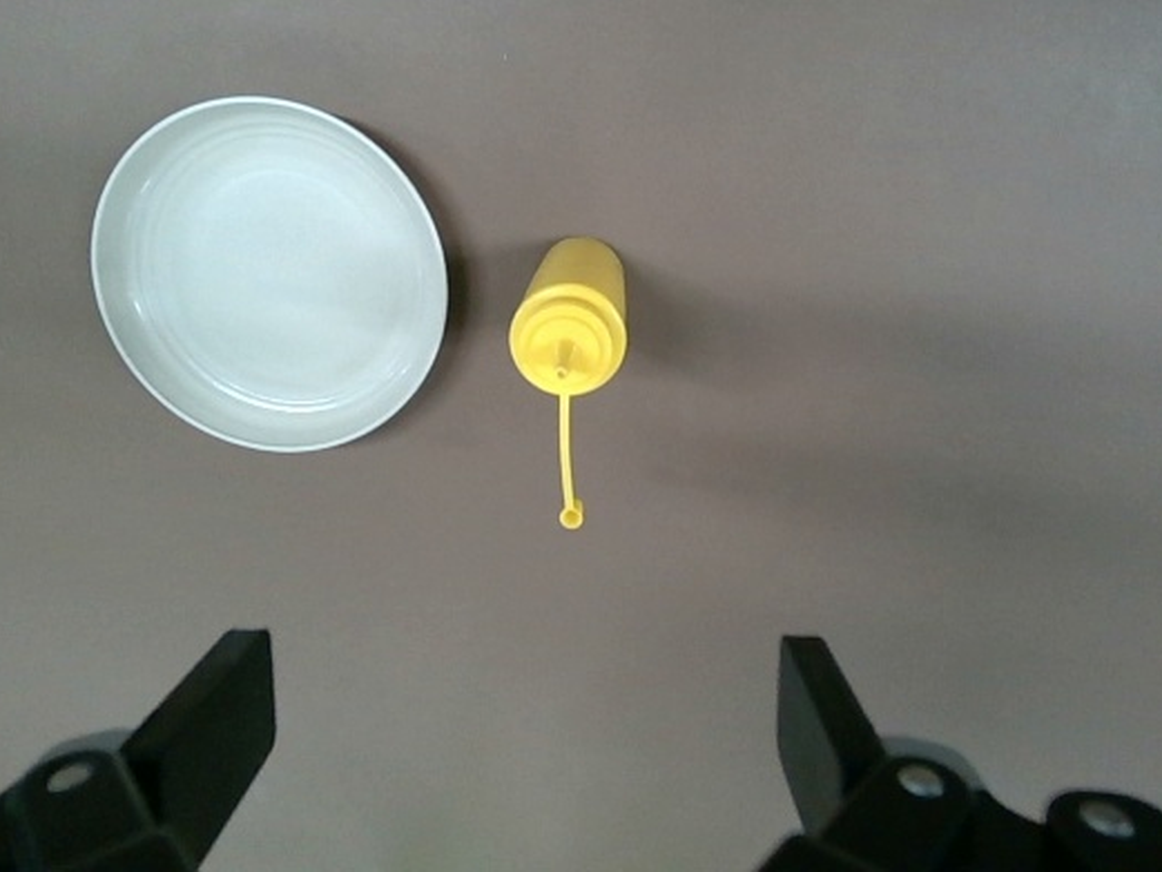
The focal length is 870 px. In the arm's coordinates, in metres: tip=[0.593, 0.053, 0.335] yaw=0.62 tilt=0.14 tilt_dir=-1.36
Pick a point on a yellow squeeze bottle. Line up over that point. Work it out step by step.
Yellow squeeze bottle: pixel (569, 324)
Going straight down, the gripper lands at: (587, 378)
Gap right in the picture ≈ -0.007 m
Gap up in the picture ≈ 0.022 m
Picture right, in the arm's axes = (cos(yaw), sin(yaw)) = (cos(0.62), sin(0.62)) = (0.814, 0.581)
Picture up, in the arm's axes = (-sin(yaw), cos(yaw)) = (-0.581, 0.814)
Move = gap right * picture right + gap up * picture up = -0.007 * (0.814, 0.581) + 0.022 * (-0.581, 0.814) = (-0.018, 0.014) m
New position = tip + move = (0.593, 0.053) + (-0.018, 0.014) = (0.575, 0.067) m
Distance to move = sqrt((-0.018)^2 + 0.014^2) = 0.023 m
Lined up already (within 0.02 m)? 0.023 >= 0.02, so no
